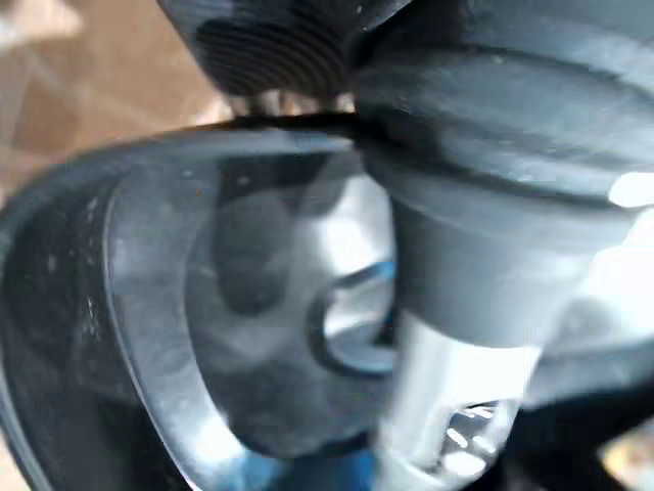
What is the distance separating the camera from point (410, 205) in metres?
0.077

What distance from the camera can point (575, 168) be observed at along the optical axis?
60mm

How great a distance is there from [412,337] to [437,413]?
68mm

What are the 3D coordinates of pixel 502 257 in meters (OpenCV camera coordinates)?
(0.037, 0.001, 0.070)

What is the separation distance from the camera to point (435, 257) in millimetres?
82

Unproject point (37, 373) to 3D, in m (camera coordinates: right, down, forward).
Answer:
(-0.137, 0.055, 0.142)

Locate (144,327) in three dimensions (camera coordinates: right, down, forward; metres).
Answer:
(-0.130, 0.050, 0.213)

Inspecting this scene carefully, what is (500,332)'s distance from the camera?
0.086 m

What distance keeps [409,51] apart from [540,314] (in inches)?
3.11

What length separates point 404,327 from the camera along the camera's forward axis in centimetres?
10.2

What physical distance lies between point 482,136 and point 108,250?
0.191m

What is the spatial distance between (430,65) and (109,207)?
16.1 cm

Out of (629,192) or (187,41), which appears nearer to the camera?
(629,192)

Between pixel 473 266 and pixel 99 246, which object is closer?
pixel 473 266

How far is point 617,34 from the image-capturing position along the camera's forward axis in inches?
1.97

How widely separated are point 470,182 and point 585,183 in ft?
0.067

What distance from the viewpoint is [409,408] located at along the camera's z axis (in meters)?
0.152

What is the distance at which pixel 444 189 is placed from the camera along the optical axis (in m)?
0.071

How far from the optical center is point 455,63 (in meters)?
0.062

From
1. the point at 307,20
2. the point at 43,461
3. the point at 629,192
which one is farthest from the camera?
the point at 43,461

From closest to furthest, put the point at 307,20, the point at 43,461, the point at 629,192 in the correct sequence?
the point at 629,192 < the point at 307,20 < the point at 43,461

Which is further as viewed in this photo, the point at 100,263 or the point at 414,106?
the point at 100,263
